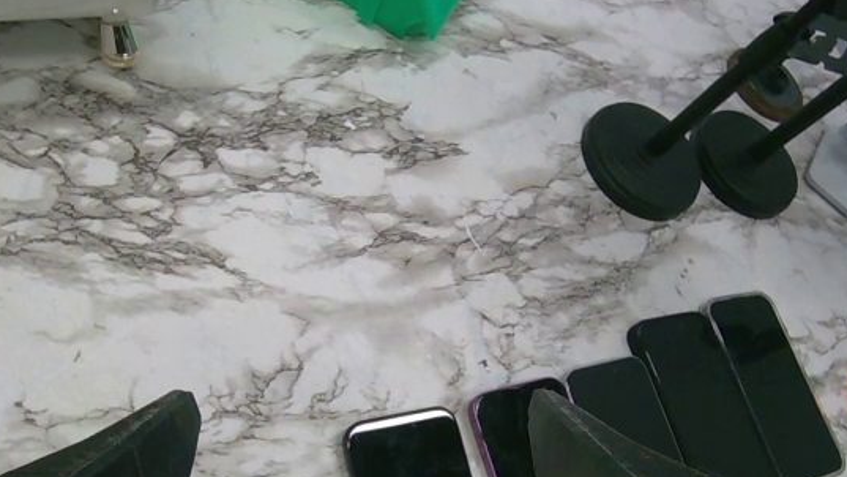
> How far into the scene is the black phone at (749,326), counting from the camera?
roughly 483 mm
> is the gripper right of the black phone at (749,326)
(yes/no)
no
